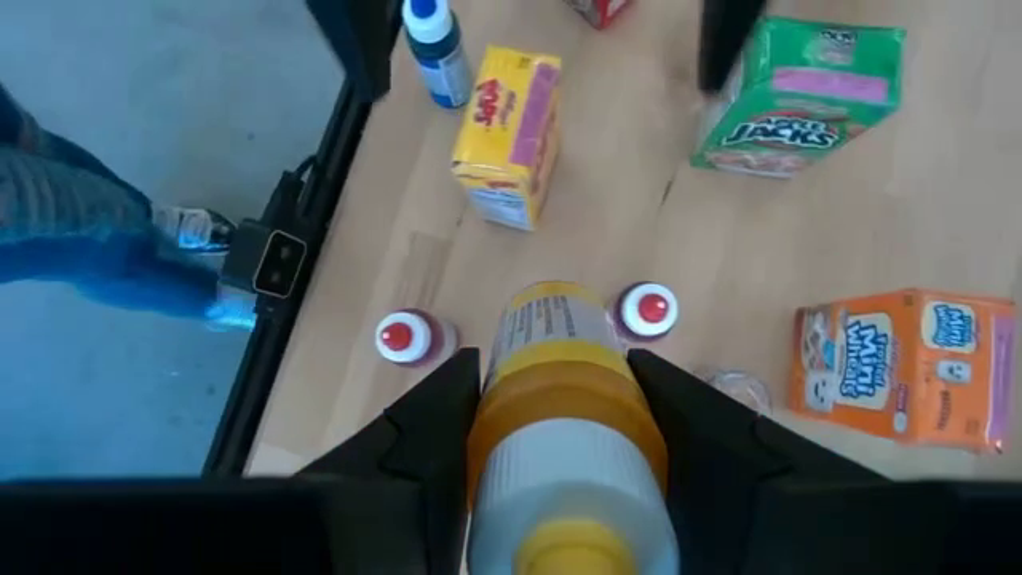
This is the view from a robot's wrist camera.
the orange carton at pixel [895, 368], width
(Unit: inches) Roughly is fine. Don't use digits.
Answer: Three inches.
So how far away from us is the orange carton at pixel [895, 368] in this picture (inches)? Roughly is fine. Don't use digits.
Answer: Ten inches.
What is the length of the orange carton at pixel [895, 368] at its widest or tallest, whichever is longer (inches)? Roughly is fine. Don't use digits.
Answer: Five inches.
